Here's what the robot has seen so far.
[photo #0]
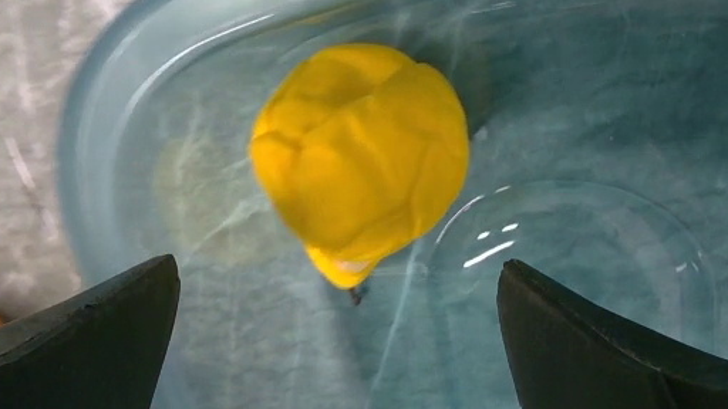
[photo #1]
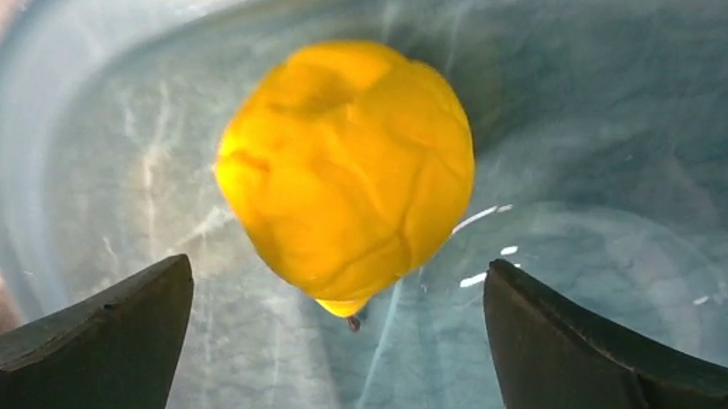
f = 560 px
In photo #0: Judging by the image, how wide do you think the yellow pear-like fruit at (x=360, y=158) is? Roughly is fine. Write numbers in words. six centimetres
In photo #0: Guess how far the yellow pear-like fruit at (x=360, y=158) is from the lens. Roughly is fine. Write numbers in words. fourteen centimetres
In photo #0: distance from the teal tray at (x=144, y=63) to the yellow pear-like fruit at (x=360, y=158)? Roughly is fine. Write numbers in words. twelve centimetres
